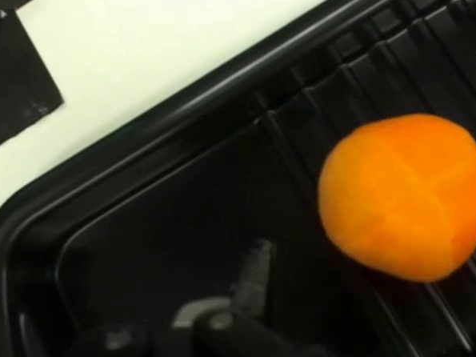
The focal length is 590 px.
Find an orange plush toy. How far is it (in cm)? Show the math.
Position in the image: (405, 198)
Opposite edges: (380, 270), (432, 114)
Size in pixels = √((432 − 380)² + (270 − 114)²) = 164 px
True size ≈ 5.2 cm
Depth = focal length × true size ÷ size in pixels = 590 × 5.2 ÷ 164 = 18.7 cm
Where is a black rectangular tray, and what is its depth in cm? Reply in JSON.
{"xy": [207, 82], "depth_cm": 20.7}
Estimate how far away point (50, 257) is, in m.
0.225
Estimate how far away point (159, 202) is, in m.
0.228
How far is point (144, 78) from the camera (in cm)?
24.1
